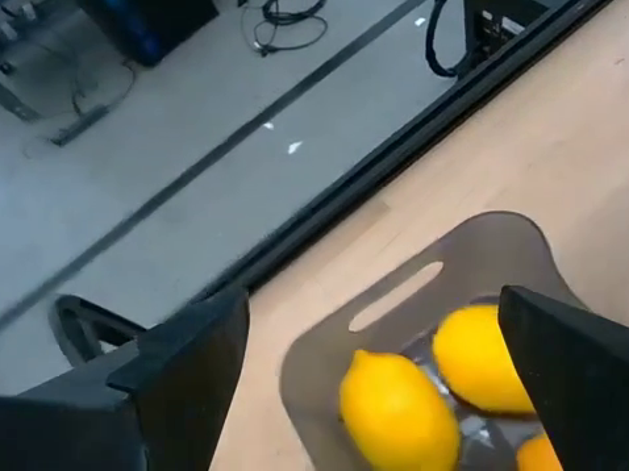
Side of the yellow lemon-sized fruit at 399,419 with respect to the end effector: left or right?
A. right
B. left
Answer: A. right
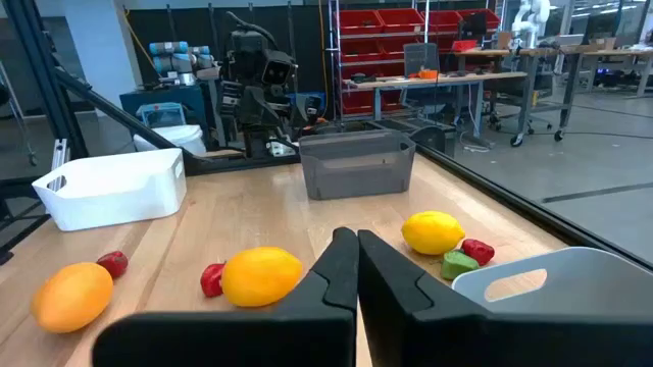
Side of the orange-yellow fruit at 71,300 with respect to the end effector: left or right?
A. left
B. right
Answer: A. left
